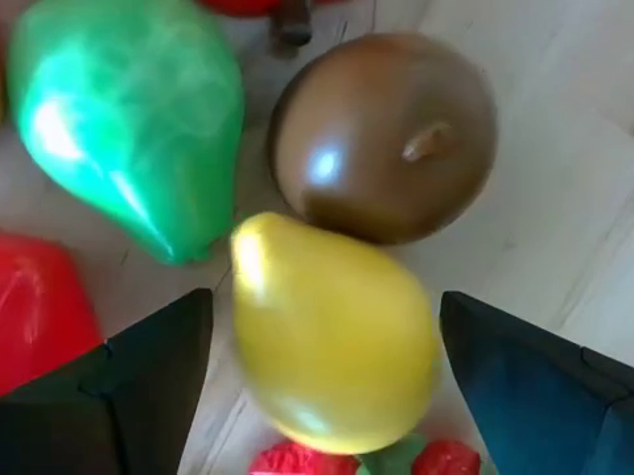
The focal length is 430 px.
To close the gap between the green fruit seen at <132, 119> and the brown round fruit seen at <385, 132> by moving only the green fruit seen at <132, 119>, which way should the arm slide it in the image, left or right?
right

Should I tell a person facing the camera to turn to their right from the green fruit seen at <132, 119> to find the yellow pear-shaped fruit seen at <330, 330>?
no

